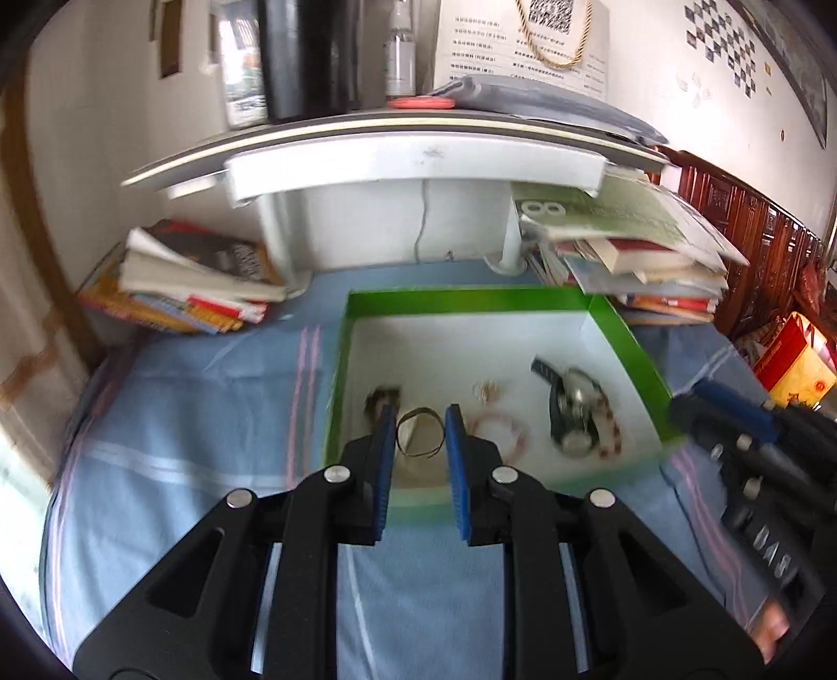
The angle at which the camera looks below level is 42 deg.
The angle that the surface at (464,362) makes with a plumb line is 84 deg.
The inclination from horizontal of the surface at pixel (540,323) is 77 deg.
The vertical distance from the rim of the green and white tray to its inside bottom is 69 mm.
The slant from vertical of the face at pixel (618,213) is 82 deg.
